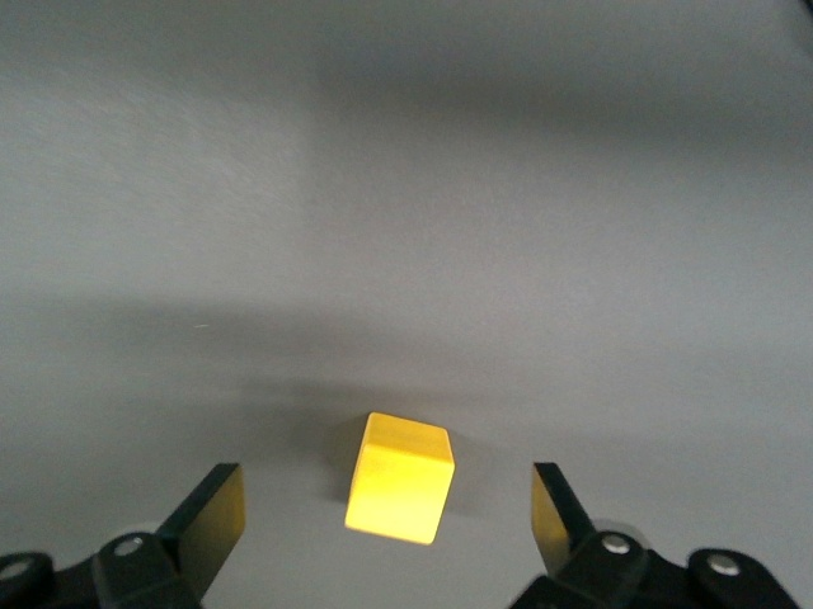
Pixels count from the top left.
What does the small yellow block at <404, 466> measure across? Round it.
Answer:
About 5 cm.
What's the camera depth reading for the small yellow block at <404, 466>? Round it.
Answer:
About 26 cm.
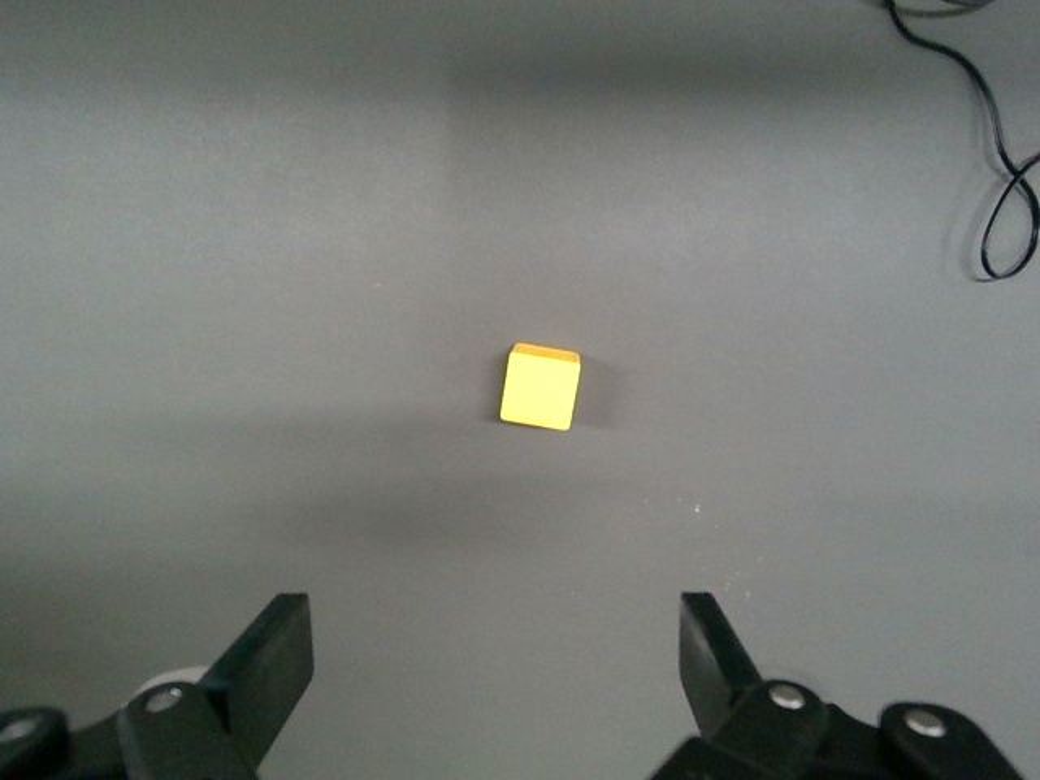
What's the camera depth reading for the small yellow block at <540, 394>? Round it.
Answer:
About 45 cm.
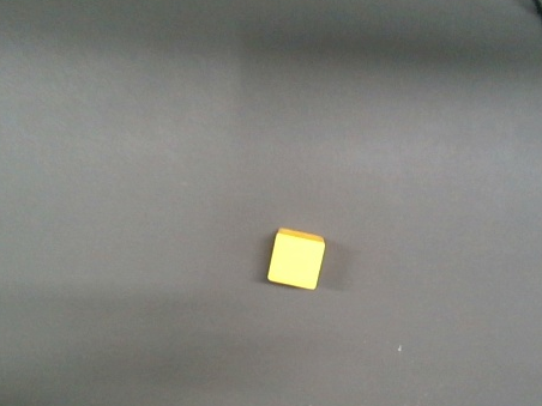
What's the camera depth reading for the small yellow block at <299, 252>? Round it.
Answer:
About 47 cm.
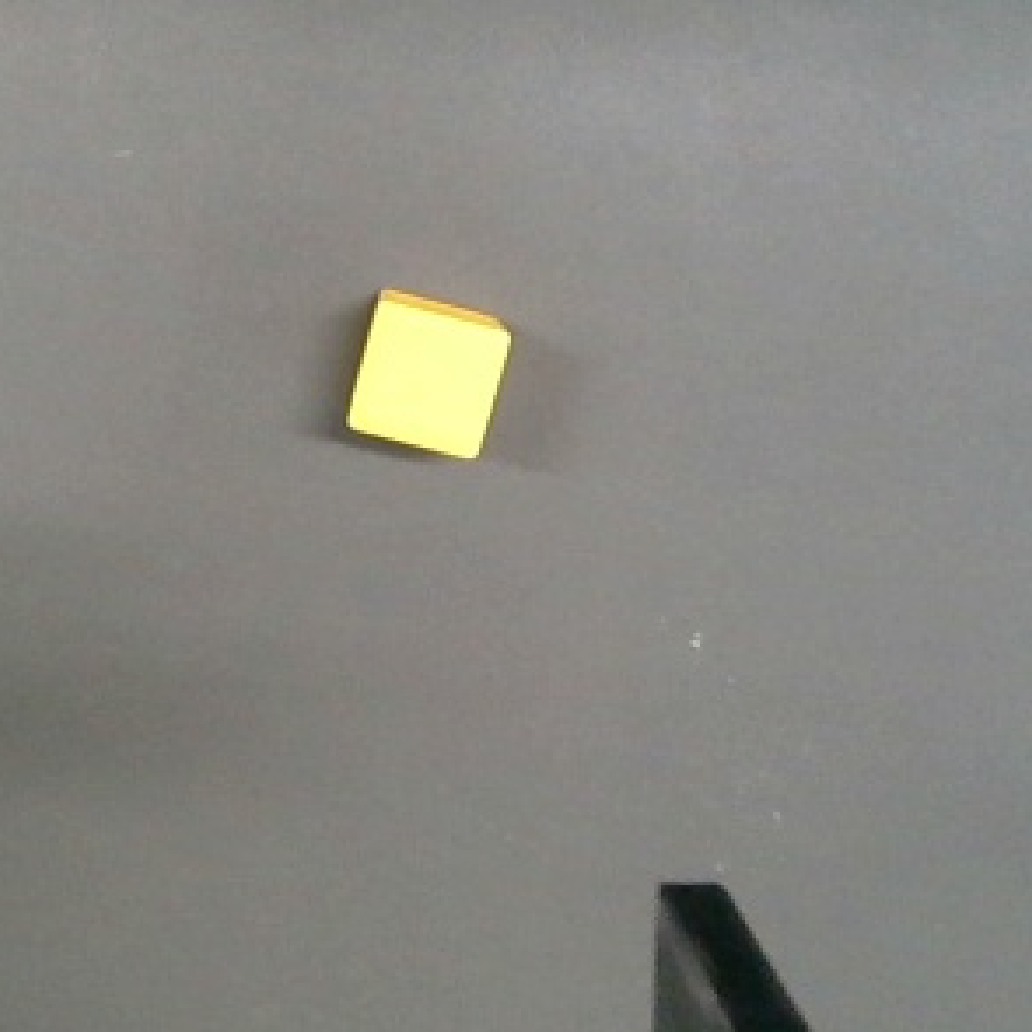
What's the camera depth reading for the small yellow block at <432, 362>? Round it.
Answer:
About 50 cm.
